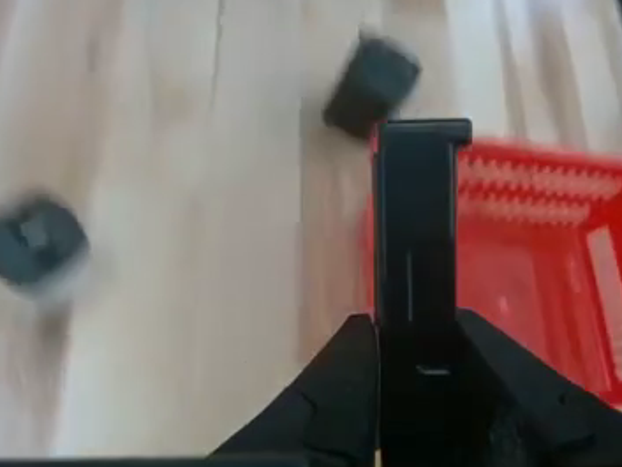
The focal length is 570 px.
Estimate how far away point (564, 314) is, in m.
0.29
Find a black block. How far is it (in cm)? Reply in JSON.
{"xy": [381, 73], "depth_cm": 25.8}
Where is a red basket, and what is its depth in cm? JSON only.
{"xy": [577, 256], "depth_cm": 30.6}
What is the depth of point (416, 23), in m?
0.33
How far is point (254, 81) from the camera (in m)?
0.28
